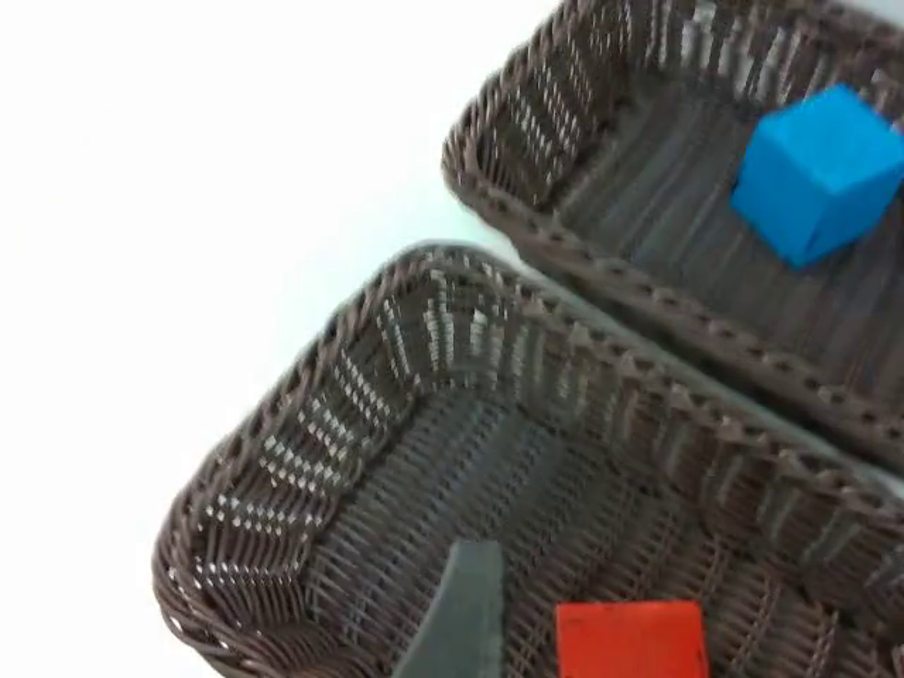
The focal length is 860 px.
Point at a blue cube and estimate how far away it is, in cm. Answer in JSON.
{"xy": [819, 170], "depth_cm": 36.5}
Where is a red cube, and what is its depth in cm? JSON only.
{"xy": [629, 643], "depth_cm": 29.6}
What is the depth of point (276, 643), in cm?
32.0
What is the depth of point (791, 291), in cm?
40.3
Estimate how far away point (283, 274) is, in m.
0.447
